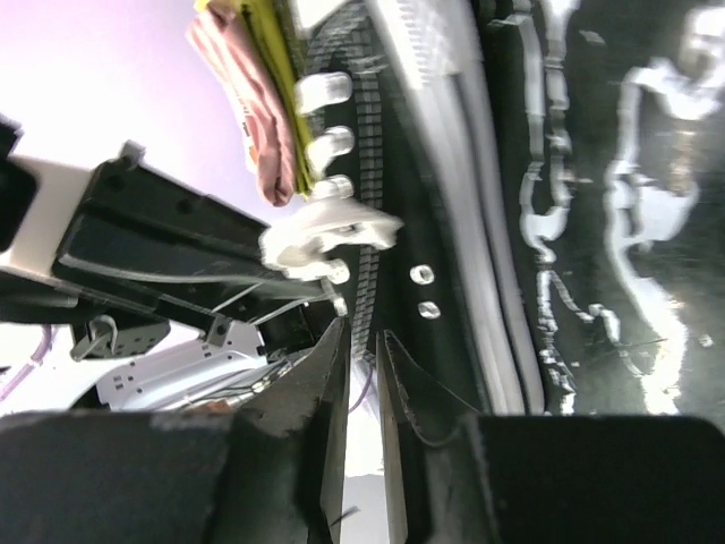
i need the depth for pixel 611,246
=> The range from the camera to pixel 611,246 is 12.4cm.
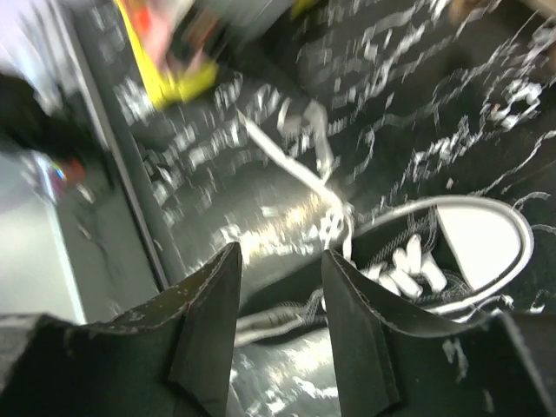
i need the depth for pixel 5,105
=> The range from the camera to pixel 5,105 is 36.3cm.
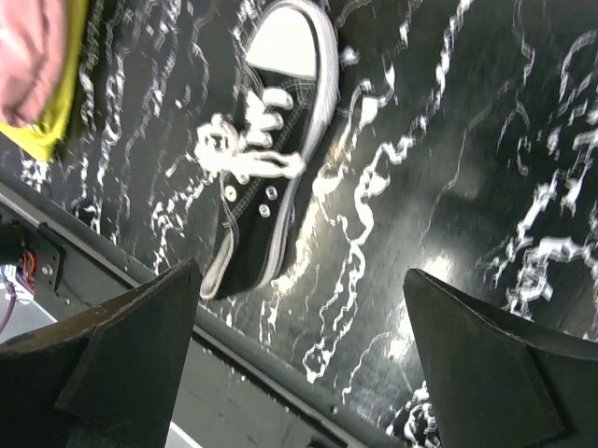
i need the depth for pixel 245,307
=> The range from the camera to pixel 245,307 is 38.1cm.
